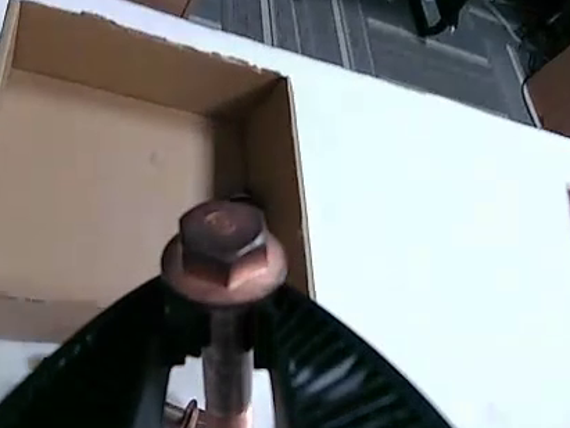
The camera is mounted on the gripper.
Report the depth value at the copper bolt located at (222, 250). Answer in a sentence.
I'd estimate 11.3cm.
In terms of depth, which comes first from the camera: the point at (289, 410) or the point at (289, 130)? Answer in a sentence.
The point at (289, 410) is closer to the camera.
Range to the point at (276, 130)? Answer in a sentence.
Its depth is about 35.0cm.
How much farther away does the point at (544, 208) sit than the point at (294, 299)? Answer in a sentence.
The point at (544, 208) sits 38.1cm further back.
